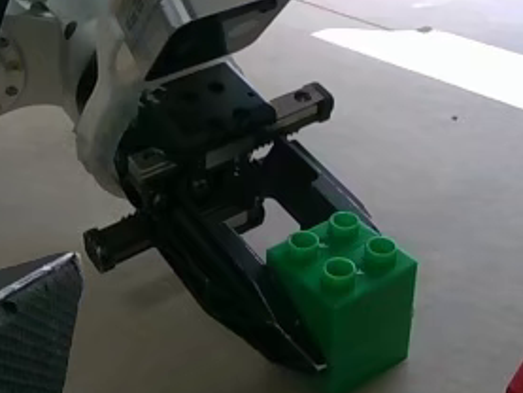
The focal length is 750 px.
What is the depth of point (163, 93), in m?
0.241
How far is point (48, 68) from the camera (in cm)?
28.3
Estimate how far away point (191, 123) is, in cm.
23.5
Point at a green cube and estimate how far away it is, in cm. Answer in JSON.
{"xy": [346, 274], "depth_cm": 20.2}
